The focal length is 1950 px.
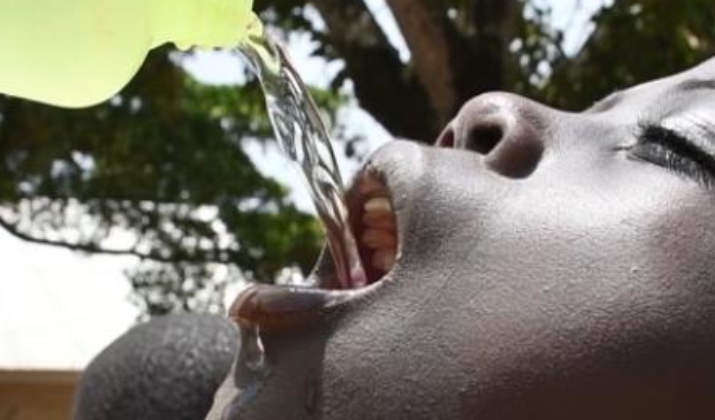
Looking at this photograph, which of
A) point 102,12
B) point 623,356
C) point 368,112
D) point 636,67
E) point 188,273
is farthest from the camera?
point 188,273

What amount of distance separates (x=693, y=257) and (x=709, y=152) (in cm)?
10

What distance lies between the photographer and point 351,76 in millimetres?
6628

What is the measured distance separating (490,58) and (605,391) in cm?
527

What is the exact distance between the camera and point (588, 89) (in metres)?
8.26

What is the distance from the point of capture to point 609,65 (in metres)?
8.31

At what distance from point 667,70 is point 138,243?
6.19 meters

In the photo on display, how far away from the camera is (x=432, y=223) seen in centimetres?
146

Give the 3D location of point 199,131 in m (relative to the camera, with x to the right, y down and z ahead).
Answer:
(-1.07, -0.53, 13.36)

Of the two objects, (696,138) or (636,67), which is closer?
(696,138)

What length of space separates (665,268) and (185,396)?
1.92 metres

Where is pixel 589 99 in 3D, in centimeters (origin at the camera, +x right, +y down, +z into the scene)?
(98, -47, 826)

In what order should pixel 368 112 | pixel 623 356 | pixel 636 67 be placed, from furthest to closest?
pixel 636 67
pixel 368 112
pixel 623 356

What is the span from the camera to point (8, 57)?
166 centimetres

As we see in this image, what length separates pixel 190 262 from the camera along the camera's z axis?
13.6 m

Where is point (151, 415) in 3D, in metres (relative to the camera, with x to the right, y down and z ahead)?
(-0.34, 0.34, 3.25)

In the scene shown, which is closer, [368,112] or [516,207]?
[516,207]

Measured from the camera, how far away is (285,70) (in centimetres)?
168

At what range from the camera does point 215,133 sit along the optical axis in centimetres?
1341

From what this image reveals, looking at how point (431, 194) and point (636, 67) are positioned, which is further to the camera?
point (636, 67)

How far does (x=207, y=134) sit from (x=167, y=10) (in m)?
11.8

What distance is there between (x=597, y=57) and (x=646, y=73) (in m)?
0.25

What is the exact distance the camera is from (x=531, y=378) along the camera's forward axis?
1.38m
